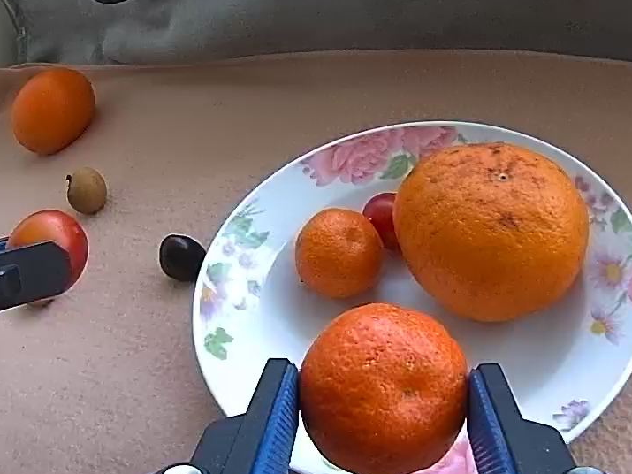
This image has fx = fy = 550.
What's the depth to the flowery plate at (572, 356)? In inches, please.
7 in
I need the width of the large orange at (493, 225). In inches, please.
3 in
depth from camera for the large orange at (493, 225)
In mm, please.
177 mm
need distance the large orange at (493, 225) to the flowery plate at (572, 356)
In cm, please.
6 cm
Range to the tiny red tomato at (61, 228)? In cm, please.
17 cm
